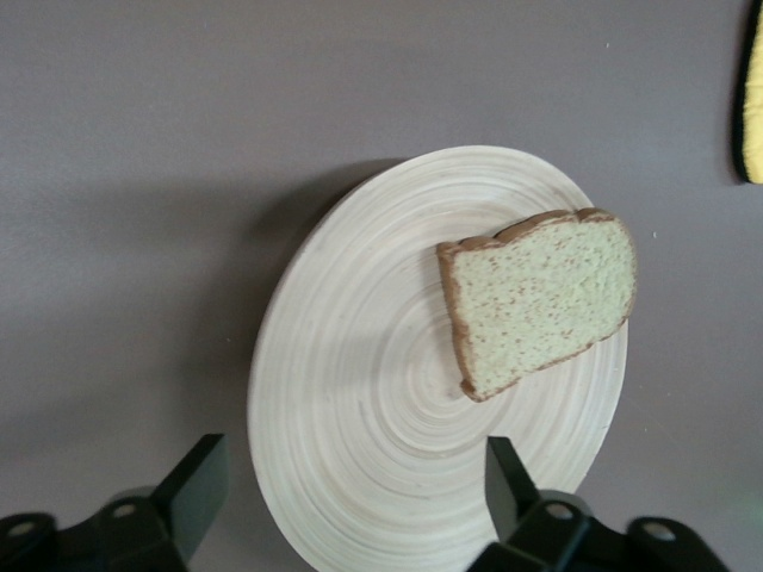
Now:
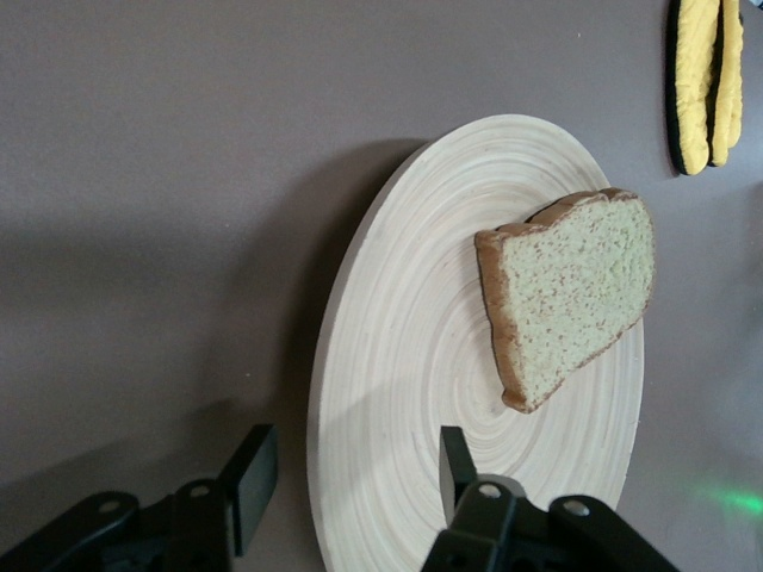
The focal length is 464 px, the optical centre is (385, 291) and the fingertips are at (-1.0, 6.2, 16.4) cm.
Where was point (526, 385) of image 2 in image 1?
[476, 378]
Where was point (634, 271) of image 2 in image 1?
[610, 287]
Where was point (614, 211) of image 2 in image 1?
[585, 231]
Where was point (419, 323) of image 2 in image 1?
[372, 316]
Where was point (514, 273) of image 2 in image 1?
[466, 282]
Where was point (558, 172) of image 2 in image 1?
[531, 192]
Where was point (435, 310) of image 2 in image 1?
[391, 306]
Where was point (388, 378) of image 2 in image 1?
[334, 357]
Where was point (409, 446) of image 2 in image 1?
[355, 411]
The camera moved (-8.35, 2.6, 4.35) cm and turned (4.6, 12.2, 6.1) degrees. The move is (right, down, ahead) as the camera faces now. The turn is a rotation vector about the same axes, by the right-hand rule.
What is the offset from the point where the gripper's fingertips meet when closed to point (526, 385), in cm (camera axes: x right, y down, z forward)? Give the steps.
In image 1: (476, 378)
Lens distortion: small
With the camera's turn undone = (476, 378) rotated by (-4.6, -12.2, -6.1) degrees = (388, 410)
Disparity in x = 388 − 526 = -138 px
Pixels from centre = 388 − 385 = 3 px
Depth = (focal length × move right − pixels from centre × move ahead) / disparity = (464 × (-8.35) − 3 × 4.35) / (-138) = (-3874.4 − 13.05) / (-138) = -3887.45 / (-138) = 28.2 cm
Right of the camera = (x − centre x) × depth / focal length = (526 − 385) × 28.2 / 464 = 8.6 cm
Down from the camera = (y − centre y) × depth / focal length = (385 − 291) × 28.2 / 464 = 5.7 cm
Offset = (right, down, depth) − fingertips = (8.6, 5.7, 28.2) − (-1.0, 6.2, 16.4) = (9.6, -0.5, 11.8) cm
Between the fingers? no
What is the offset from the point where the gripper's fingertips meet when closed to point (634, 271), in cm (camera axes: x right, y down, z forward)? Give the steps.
In image 1: (610, 287)
Lens distortion: small
With the camera's turn undone = (610, 287) rotated by (-4.6, -12.2, -6.1) degrees = (498, 306)
Disparity in x = 498 − 634 = -136 px
Pixels from centre = 498 − 385 = 113 px
Depth = (focal length × move right − pixels from centre × move ahead) / disparity = (464 × (-8.35) − 113 × 4.35) / (-136) = (-3874.4 − 491.55) / (-136) = -4365.95 / (-136) = 32.1 cm
Right of the camera ≈ 17.4 cm
Down from the camera ≈ -1.4 cm
Offset = (right, down, depth) − fingertips = (17.4, -1.4, 32.1) − (-1.0, 6.2, 16.4) = (18.4, -7.6, 15.7) cm
Between the fingers? no
